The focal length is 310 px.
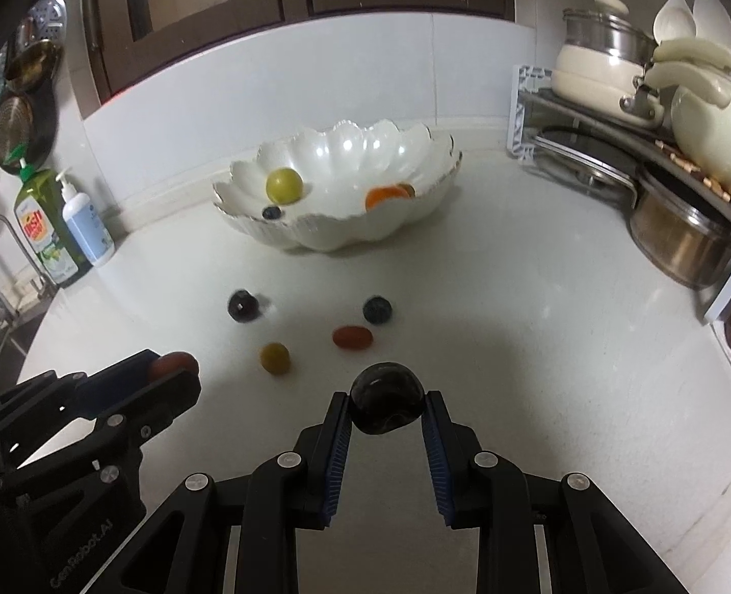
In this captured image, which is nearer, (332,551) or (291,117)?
(332,551)

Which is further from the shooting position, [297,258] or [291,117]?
[291,117]

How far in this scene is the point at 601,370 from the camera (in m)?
0.184

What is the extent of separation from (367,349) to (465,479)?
0.530 ft

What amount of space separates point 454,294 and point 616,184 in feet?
0.947

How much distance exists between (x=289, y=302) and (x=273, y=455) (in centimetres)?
13.6

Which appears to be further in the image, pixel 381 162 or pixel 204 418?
pixel 381 162

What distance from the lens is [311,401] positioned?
8.04 inches

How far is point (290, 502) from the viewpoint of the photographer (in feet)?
0.214

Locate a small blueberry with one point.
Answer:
(271, 213)

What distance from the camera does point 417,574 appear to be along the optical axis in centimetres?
11.8

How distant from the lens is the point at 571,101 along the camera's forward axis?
282 mm

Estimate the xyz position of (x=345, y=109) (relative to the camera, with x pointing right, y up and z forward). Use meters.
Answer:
(-0.035, 0.290, 0.425)

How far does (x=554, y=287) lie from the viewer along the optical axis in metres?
0.248

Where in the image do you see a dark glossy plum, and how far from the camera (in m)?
(387,404), 0.106 m

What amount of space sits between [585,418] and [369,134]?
437mm

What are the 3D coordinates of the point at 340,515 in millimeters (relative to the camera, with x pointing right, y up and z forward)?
(-17, -124, 148)

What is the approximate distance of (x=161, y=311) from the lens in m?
0.292

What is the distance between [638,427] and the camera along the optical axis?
0.478 ft
